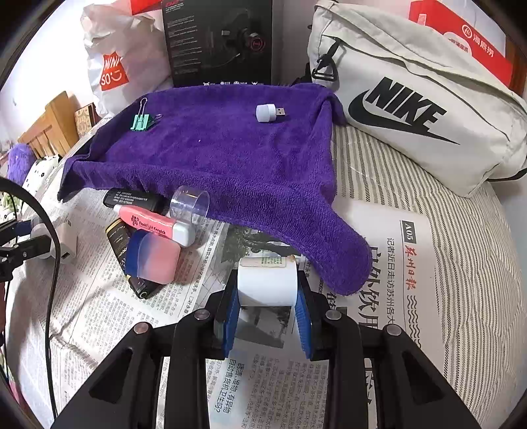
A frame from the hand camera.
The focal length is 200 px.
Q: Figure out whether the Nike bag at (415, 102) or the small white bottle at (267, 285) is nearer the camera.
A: The small white bottle
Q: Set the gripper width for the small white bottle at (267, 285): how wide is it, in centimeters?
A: Roughly 3.1 centimeters
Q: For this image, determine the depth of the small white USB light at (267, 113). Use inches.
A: Roughly 8.7 inches
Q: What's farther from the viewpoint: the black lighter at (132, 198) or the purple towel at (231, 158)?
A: The purple towel
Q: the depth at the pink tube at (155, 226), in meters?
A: Roughly 0.135 meters
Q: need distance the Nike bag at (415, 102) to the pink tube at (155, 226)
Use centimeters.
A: Roughly 28.1 centimeters
